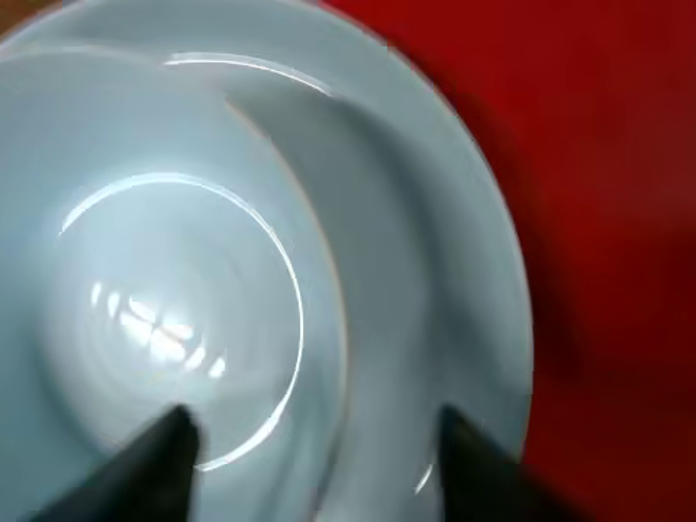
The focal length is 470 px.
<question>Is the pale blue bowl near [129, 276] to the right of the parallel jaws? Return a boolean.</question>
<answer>false</answer>
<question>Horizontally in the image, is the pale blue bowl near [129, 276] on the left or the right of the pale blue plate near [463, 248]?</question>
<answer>left</answer>
